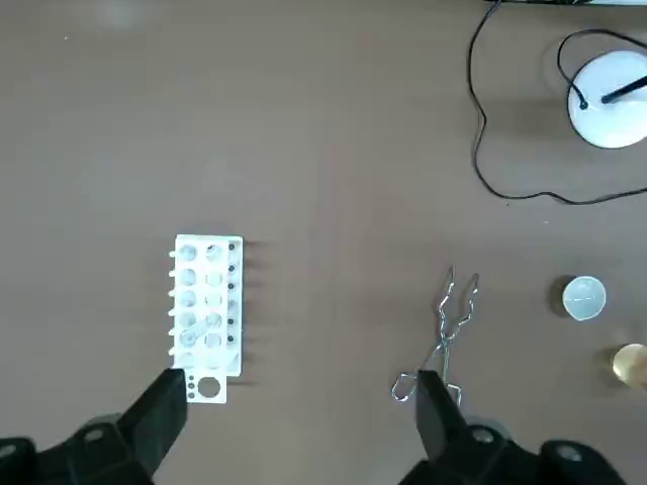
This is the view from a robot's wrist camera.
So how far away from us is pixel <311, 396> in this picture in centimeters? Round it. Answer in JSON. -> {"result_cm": 63}
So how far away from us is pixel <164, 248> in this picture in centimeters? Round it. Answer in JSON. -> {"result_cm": 61}
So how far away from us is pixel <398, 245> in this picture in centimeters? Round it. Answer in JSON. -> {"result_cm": 61}
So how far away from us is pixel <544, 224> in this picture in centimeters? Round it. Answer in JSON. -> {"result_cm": 60}
